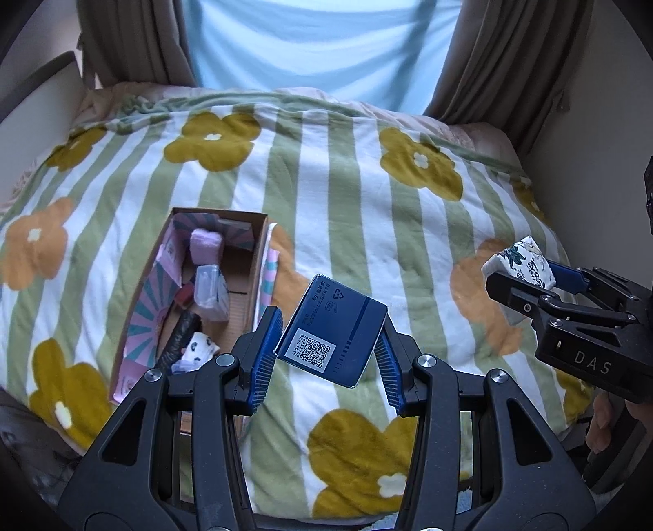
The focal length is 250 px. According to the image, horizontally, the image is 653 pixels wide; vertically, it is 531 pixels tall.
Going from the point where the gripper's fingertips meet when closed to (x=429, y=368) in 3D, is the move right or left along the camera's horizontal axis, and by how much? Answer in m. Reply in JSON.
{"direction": "right", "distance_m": 0.035}

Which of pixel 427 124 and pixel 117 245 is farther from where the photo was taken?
pixel 427 124

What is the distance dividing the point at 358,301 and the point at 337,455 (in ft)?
1.007

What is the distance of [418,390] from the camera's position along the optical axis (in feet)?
0.223

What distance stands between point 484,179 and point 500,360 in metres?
0.504

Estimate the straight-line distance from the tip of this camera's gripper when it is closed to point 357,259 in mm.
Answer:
346

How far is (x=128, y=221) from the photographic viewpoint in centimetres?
39.5

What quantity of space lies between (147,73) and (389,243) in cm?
104.9

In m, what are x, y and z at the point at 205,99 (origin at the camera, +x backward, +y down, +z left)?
(-0.631, -0.483, 0.388)

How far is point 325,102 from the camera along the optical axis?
2.137 ft

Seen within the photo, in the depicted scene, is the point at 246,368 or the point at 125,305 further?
the point at 125,305

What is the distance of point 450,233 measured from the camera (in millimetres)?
517

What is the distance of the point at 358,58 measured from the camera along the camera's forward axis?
0.789 metres

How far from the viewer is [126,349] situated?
21.8 cm

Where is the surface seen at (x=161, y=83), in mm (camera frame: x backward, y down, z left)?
(-647, -641, 635)

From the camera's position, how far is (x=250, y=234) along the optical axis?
0.394 meters

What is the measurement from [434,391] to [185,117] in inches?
32.33

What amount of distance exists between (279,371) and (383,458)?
0.200 m

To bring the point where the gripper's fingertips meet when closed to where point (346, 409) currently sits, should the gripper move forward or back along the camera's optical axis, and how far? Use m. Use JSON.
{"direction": "forward", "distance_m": 0.175}

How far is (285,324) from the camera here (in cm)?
37.3

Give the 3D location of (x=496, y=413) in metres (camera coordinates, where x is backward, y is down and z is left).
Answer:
(-0.049, 0.047, -0.049)

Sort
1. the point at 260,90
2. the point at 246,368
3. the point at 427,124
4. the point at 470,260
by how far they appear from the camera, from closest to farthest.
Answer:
the point at 246,368 → the point at 470,260 → the point at 260,90 → the point at 427,124

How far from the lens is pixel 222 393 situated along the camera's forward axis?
6.3 centimetres

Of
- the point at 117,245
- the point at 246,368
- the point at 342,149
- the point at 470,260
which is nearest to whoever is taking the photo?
the point at 246,368

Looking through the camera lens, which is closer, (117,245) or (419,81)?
(117,245)

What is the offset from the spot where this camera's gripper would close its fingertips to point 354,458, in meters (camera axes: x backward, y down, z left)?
(-0.128, 0.253, -0.039)

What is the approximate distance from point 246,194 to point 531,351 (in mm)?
710
